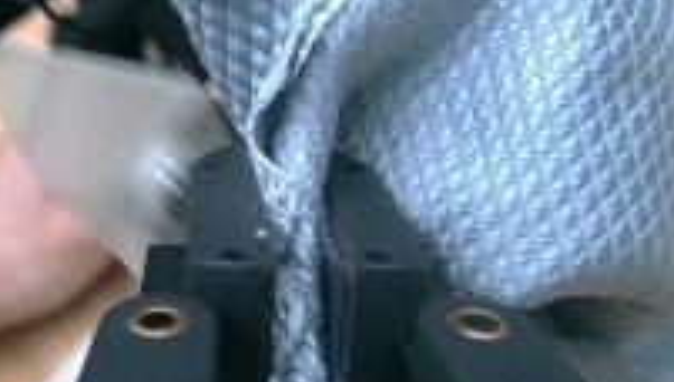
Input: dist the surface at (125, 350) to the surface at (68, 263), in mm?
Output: 219 mm
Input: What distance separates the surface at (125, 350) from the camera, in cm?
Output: 6.7 cm
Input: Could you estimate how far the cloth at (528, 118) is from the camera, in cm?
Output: 10.5 cm
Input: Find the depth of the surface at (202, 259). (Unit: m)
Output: 0.079 m
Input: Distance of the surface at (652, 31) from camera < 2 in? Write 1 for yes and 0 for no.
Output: 0
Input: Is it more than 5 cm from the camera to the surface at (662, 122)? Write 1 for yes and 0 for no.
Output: 1
